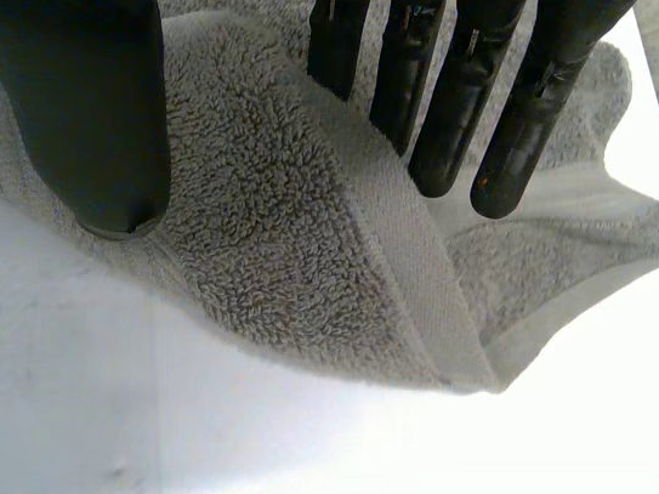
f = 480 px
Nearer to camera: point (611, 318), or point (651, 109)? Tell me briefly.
Should be point (611, 318).
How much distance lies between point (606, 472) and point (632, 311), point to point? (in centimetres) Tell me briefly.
Best guess: 12.0 centimeters.
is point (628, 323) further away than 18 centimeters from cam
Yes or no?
Yes.
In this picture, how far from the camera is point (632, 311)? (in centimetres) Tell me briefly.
Depth: 32.6 centimeters.
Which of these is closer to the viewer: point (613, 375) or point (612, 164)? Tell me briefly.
Closer: point (613, 375)
